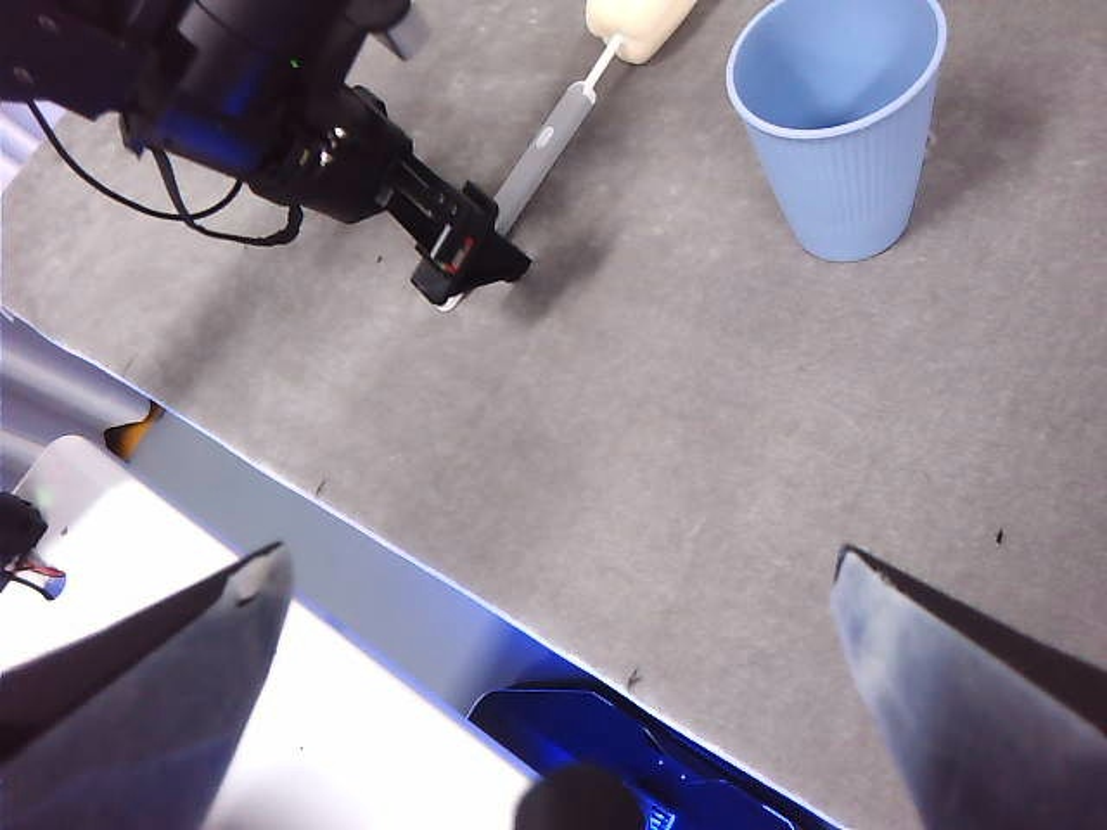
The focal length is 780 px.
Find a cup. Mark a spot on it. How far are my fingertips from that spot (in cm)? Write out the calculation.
Where the fingertips would meet: pixel (566, 563), depth: about 13.4 cm
Cup: pixel (839, 132), depth: about 28.8 cm
Ahead = object depth - fingertip depth = 28.8 - 13.4 = 15.4 cm
Right of the fingertips: about 10.0 cm
Down from the fingertips: about -12.9 cm
Distance = sqrt(ahead^2 + right^2 + down^2) = sqrt(15.4^2 + 10.0^2 + (-12.9)^2) = 22.4 cm
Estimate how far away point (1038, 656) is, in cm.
9.4
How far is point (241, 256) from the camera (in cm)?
56.8
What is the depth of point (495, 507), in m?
0.403
